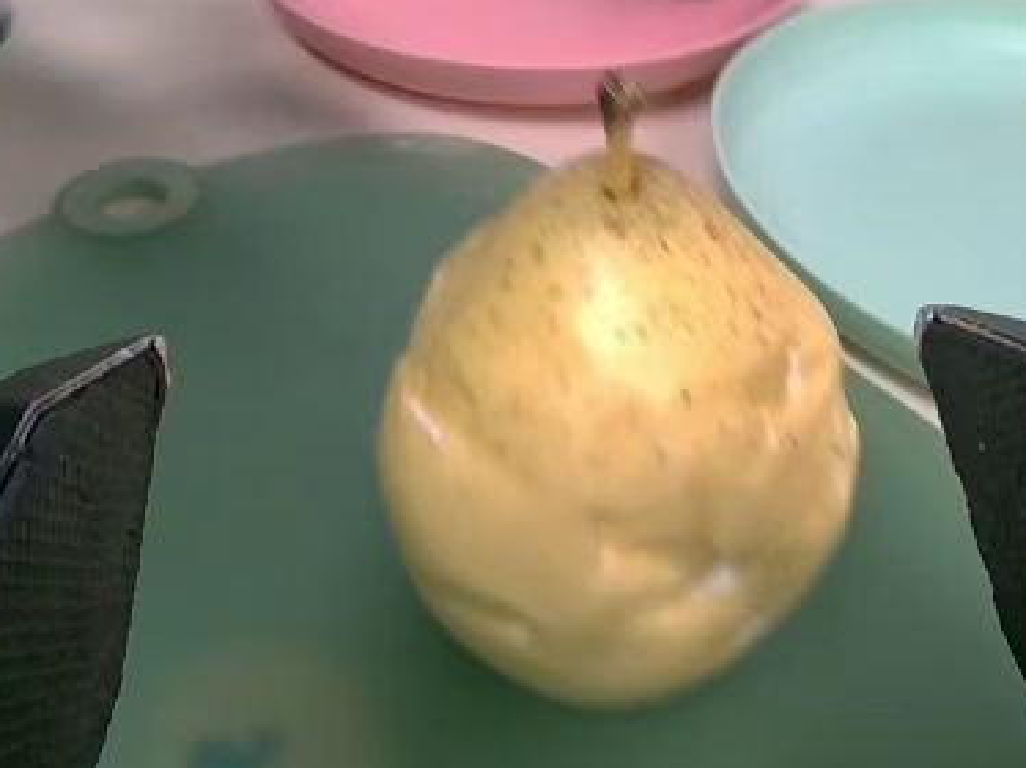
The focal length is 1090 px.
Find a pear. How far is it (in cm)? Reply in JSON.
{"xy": [618, 437], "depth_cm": 13.8}
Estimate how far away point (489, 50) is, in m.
0.360
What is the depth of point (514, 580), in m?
0.148
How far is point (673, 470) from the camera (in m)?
0.139
